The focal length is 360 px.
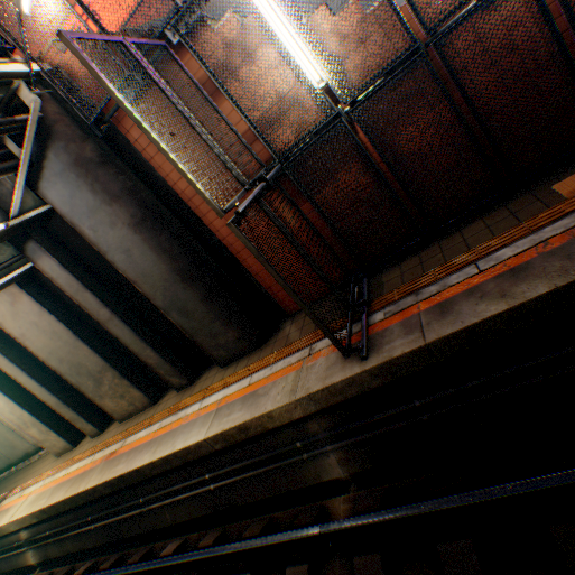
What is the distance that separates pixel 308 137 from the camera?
217 inches

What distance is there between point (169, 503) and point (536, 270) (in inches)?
288

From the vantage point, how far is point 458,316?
4.16 meters

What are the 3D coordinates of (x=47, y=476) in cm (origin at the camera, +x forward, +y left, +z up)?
(1065, 683, -536)

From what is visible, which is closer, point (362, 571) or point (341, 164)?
point (362, 571)

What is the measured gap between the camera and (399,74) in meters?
4.60

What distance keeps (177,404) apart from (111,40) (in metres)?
6.74

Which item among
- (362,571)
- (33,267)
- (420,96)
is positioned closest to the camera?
(362,571)

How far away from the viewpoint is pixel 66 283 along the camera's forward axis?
7.44 meters

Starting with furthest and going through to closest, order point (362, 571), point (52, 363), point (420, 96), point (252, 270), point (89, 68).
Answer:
point (52, 363) > point (252, 270) > point (420, 96) > point (362, 571) > point (89, 68)

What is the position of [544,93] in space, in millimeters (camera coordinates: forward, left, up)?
(4618, -3441, 2607)

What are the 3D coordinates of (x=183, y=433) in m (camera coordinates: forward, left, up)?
(6.81, 1.91, -2.66)

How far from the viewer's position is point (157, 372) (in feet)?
27.5

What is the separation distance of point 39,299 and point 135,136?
4465 millimetres

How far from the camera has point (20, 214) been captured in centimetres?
645

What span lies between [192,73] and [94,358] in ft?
21.8

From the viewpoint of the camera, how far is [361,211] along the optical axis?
5988mm

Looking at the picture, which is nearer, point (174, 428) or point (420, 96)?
point (420, 96)

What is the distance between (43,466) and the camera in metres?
11.9

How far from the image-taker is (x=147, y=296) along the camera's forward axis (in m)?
7.20

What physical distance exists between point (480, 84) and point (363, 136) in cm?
166

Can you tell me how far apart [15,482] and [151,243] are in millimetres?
11967
